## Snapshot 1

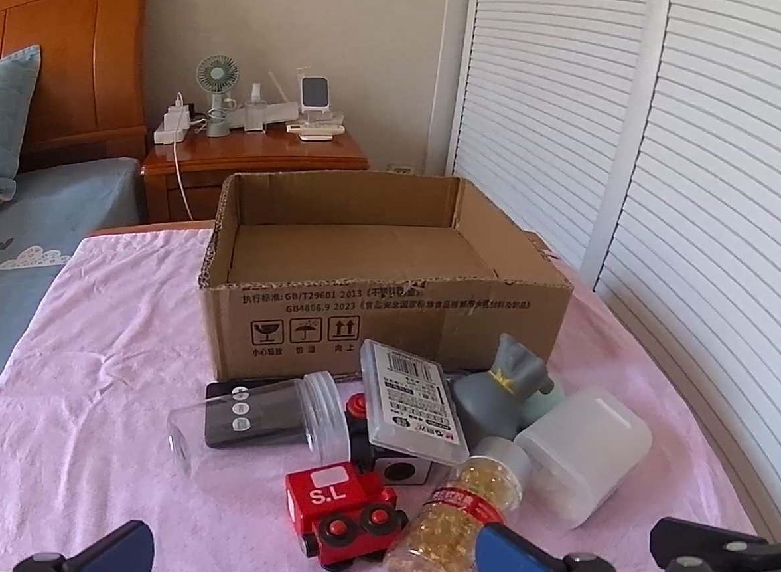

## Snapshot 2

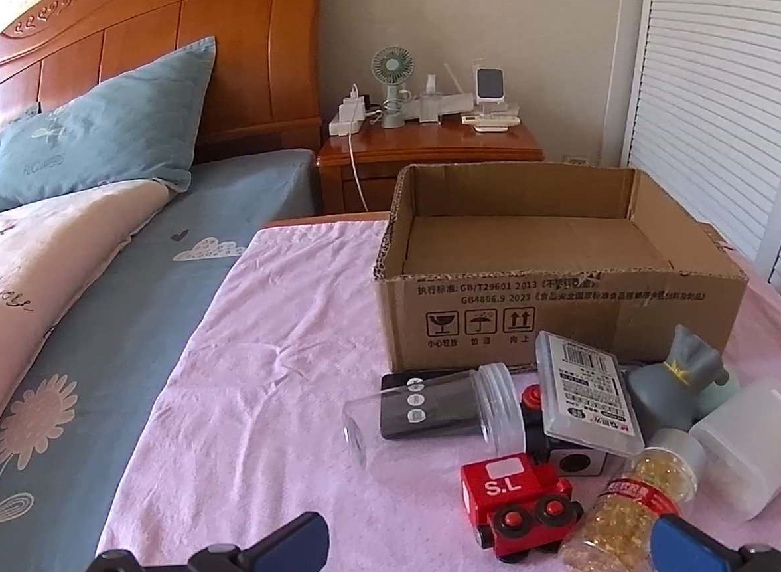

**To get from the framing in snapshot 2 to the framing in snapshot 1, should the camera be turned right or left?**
Right

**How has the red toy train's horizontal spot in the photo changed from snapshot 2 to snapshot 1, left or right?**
Left

